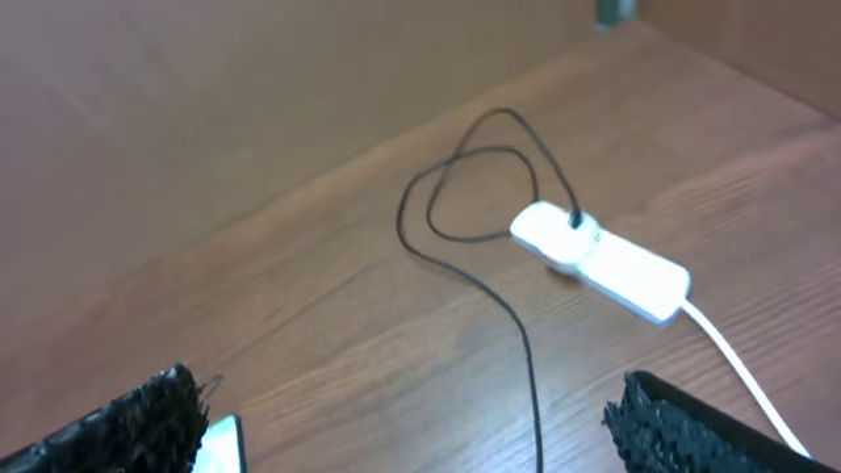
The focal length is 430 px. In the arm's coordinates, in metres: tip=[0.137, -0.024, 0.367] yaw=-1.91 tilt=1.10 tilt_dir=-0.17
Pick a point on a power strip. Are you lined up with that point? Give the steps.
Power strip: pixel (601, 263)
Where the gripper would land if it went straight down: below the picture
Gap right in the picture ≈ 0.101 m
Gap up in the picture ≈ 0.233 m
Picture right, in the arm's axes = (cos(yaw), sin(yaw)) = (cos(-1.91), sin(-1.91)) = (-0.333, -0.943)
Picture up, in the arm's axes = (-sin(yaw), cos(yaw)) = (0.943, -0.333)
Move = gap right · picture right + gap up · picture up = 0.101 · (-0.333, -0.943) + 0.233 · (0.943, -0.333) = (0.186, -0.173) m
Target = tip + move = (0.137, -0.024) + (0.186, -0.173) = (0.323, -0.197) m
Length of the move = √(0.186² + (-0.173)²) = 0.254 m
Lined up (within 0.02 m)? 0.254 ≥ 0.02, so no
